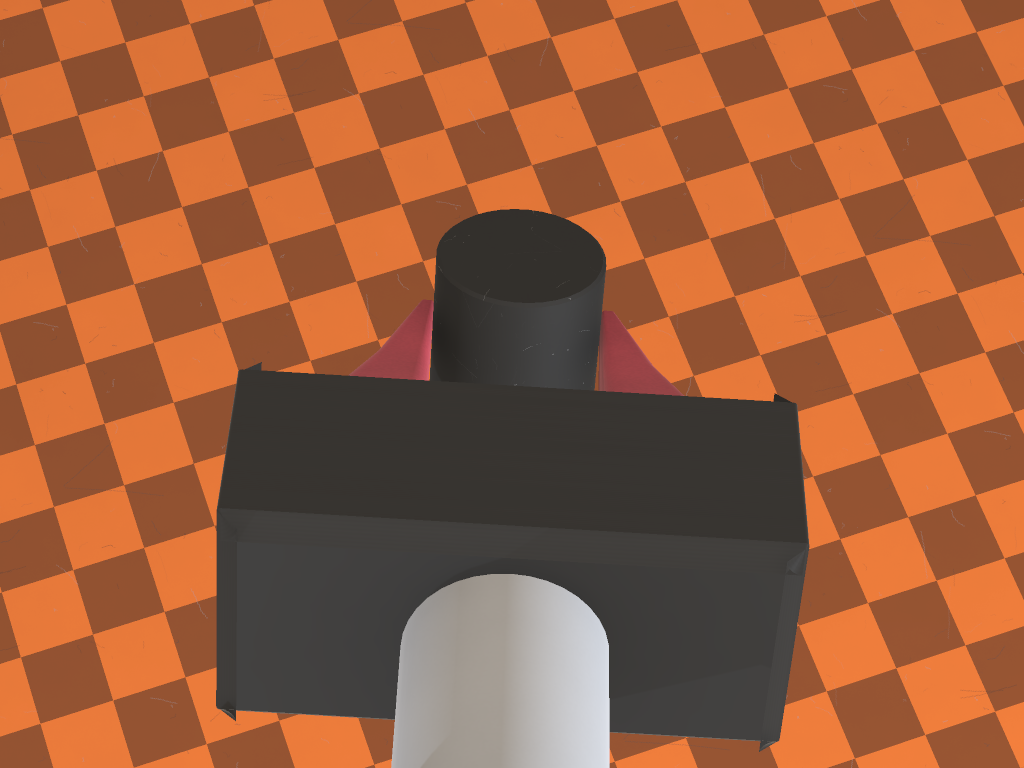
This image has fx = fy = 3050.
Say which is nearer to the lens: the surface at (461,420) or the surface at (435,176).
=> surface at (461,420)
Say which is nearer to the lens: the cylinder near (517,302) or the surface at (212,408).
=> cylinder near (517,302)
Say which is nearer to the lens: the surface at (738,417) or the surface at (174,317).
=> surface at (738,417)
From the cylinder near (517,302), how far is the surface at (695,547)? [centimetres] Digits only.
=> 10.5
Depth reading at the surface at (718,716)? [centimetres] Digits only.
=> 67.5
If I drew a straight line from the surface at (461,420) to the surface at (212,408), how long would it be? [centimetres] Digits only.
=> 115.6
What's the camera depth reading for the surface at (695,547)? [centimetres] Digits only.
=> 65.0
